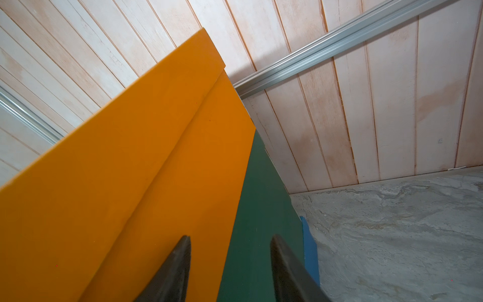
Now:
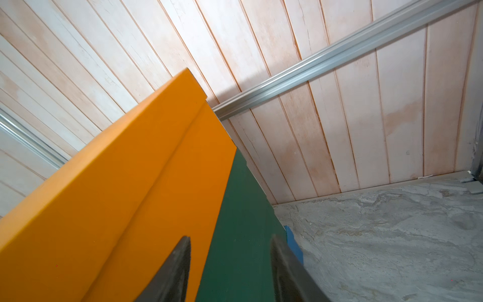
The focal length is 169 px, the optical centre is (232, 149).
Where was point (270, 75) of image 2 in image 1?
[290, 51]
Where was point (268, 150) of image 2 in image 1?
[282, 136]
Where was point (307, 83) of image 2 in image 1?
[332, 60]
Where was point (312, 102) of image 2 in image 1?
[336, 82]
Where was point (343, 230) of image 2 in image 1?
[362, 222]
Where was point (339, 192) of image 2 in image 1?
[357, 183]
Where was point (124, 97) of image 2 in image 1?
[130, 78]
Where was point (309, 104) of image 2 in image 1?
[332, 85]
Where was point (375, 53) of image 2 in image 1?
[417, 23]
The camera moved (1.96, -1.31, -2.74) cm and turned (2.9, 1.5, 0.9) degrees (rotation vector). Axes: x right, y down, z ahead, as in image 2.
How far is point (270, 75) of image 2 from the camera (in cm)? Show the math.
Match in image 1: (290, 51)
Lens distortion: small, but non-square pixels can throw off triangulation
Estimated depth ≈ 37.6 cm
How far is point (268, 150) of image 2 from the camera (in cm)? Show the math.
Match in image 1: (282, 136)
Lens distortion: small
With the camera's turn undone = (282, 136) rotated by (-2.9, -1.5, -0.9) degrees = (277, 144)
Shift in x = 277 - 268 = 9 px, too small to triangulate
Estimated depth ≈ 50.0 cm
